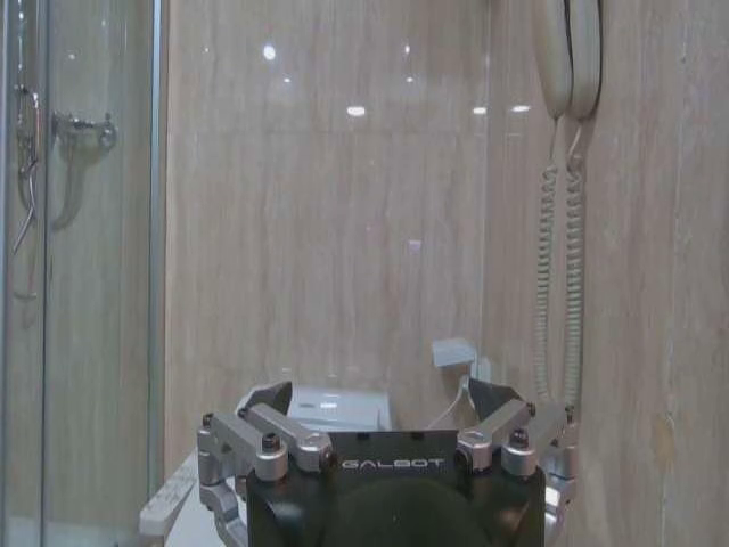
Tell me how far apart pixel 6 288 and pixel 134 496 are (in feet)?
2.409

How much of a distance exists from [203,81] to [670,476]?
1416 millimetres

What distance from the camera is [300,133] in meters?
1.212

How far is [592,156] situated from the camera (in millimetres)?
470

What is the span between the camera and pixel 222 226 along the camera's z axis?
1247 millimetres

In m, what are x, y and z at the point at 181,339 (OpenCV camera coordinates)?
(-0.645, 0.162, 1.272)

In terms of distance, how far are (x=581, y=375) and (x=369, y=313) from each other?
77.2 centimetres

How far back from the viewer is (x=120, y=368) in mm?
1236

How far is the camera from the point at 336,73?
1196 mm

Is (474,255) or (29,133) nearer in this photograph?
(474,255)

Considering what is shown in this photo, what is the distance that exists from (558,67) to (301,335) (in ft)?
3.092

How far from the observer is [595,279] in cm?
45.3

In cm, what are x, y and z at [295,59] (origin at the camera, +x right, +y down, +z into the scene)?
(-23.8, -53.5, 121.5)

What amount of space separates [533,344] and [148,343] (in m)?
1.190

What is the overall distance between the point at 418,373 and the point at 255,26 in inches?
40.24

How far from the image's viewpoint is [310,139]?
120.7 centimetres

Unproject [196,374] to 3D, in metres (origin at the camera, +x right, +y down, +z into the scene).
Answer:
(-0.591, 0.253, 1.266)

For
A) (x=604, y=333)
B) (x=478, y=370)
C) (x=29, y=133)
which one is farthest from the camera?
(x=29, y=133)

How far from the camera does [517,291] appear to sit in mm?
778

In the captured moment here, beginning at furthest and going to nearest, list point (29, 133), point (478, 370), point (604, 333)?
point (29, 133) → point (478, 370) → point (604, 333)

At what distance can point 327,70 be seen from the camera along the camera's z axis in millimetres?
1201

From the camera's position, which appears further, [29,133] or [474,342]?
[29,133]
